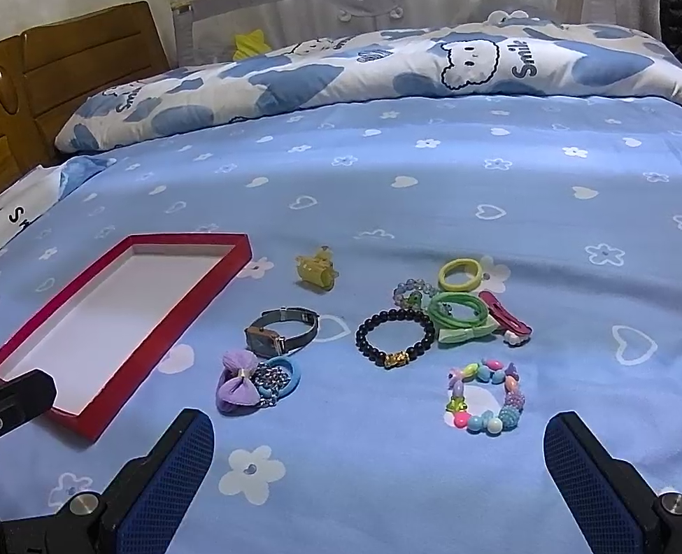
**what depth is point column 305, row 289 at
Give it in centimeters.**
about 42.6 cm

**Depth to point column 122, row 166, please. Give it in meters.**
about 1.054 m

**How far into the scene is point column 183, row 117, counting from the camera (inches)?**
about 46.3 in

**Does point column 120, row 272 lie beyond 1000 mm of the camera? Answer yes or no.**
no

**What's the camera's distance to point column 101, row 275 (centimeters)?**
about 52.2 cm

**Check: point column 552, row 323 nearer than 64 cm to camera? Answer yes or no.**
yes

